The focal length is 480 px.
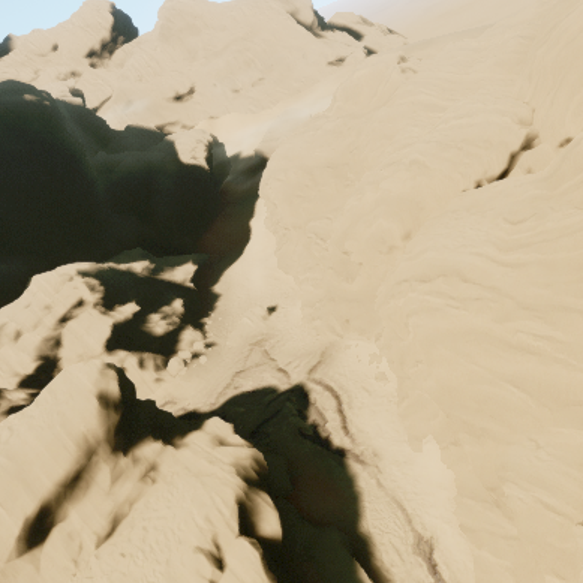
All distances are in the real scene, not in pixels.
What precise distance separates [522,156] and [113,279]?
35441mm

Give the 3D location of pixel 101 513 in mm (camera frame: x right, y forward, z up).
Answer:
(-8718, 22271, -10036)

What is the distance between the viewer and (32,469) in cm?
2225

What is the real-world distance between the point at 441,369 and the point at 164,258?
39.0 metres

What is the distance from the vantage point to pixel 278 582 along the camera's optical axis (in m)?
20.0

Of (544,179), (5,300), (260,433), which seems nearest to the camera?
(544,179)

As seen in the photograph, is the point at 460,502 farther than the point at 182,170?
No

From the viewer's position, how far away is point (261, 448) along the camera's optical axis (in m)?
30.8

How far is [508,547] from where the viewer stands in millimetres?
20387

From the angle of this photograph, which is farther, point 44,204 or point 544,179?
point 44,204

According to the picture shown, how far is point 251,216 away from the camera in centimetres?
6272

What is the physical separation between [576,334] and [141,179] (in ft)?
185

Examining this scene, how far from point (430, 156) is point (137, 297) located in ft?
97.3

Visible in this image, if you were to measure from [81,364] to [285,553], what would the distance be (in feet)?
47.1

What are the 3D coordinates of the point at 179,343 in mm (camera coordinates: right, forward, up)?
(-10129, 42994, -4569)

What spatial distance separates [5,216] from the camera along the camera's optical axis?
4909cm

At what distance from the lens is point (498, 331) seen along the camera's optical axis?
21166mm

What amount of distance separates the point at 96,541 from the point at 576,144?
1073 inches

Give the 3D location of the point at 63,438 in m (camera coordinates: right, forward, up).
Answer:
(-10.92, 23.07, -6.95)

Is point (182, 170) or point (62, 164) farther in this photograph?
point (182, 170)

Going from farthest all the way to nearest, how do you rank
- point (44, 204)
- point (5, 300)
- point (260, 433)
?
point (44, 204), point (5, 300), point (260, 433)

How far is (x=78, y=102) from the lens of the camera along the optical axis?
7520cm

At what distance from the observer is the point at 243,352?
4138cm
